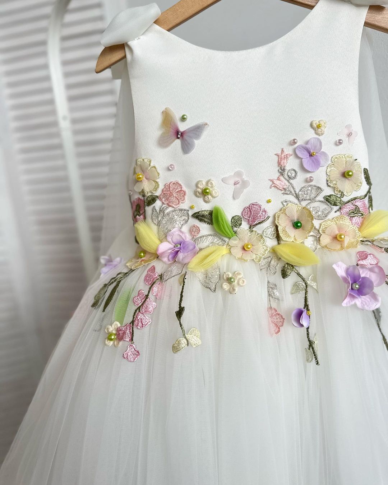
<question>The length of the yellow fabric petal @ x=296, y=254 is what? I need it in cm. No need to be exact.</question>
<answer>5 cm.</answer>
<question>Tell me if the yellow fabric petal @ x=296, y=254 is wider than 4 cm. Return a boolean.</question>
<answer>False</answer>
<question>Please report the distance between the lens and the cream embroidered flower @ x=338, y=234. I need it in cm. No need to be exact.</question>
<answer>63 cm.</answer>
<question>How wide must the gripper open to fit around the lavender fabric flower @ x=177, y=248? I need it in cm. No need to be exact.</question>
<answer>4 cm.</answer>
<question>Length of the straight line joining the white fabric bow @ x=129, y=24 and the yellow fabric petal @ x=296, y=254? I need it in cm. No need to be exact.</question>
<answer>32 cm.</answer>
